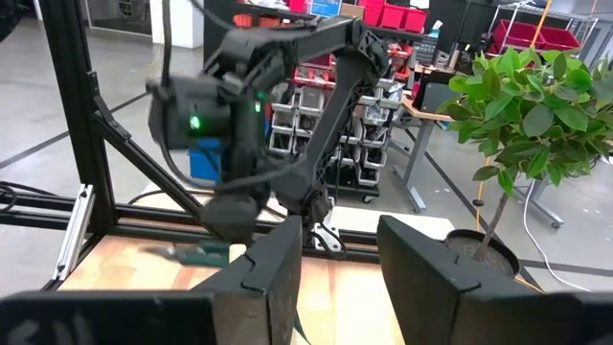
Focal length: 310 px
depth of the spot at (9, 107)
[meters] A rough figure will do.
It's about 2.9 meters away.
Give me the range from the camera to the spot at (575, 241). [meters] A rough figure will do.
Its depth is about 2.4 meters.
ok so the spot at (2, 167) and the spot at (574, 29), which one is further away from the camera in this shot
Farther: the spot at (574, 29)
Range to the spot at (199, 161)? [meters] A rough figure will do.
Close to 2.2 meters.
